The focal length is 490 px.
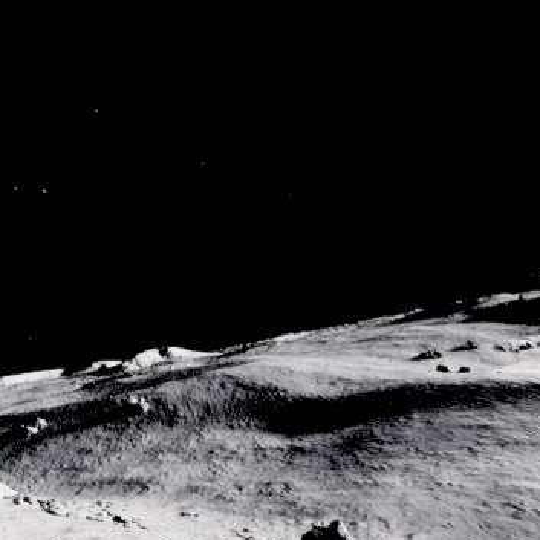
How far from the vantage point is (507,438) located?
55.1 metres

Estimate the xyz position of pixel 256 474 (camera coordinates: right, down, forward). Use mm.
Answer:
(-2025, 25844, 59140)

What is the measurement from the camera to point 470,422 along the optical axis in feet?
205

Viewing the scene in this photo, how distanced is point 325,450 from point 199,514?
2751 cm

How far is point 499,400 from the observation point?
70.6 metres

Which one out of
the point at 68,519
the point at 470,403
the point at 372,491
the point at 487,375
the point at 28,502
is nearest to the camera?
the point at 68,519

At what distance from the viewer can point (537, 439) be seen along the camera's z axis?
177 ft

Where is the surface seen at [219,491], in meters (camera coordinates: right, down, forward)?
(-6.02, 25.74, 53.87)

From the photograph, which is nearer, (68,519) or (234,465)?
(68,519)

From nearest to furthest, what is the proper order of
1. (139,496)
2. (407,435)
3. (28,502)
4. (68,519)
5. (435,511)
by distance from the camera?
(68,519)
(28,502)
(435,511)
(139,496)
(407,435)

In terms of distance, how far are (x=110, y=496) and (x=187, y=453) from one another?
19.8m

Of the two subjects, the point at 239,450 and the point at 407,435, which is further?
the point at 239,450

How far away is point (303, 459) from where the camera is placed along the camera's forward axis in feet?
206

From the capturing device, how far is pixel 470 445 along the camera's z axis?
5392cm

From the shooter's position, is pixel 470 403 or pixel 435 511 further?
pixel 470 403

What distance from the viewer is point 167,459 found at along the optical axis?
72.6m

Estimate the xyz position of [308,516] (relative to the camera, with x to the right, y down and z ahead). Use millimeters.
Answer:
(2853, 20143, 38758)

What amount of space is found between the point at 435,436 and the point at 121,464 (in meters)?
46.3

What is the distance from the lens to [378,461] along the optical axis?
54.0 m

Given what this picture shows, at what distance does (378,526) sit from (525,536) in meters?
8.91

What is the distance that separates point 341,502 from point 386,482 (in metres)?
6.03

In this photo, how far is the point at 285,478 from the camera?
5538cm

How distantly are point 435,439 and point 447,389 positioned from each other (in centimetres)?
2249
